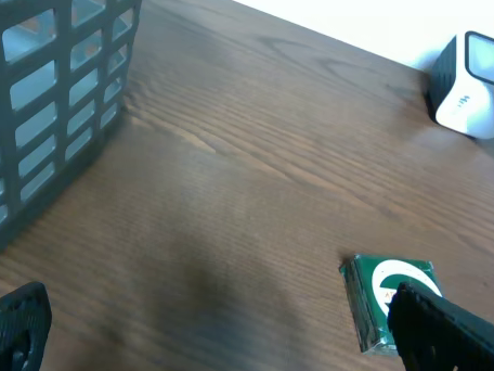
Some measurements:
How far does the green box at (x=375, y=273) sit from the gripper fingertips?
=> The gap is 190 mm.
Determine if the basket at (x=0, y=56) is positioned left of the end effector. Write 1 for yes and 0 for no.
=> 1
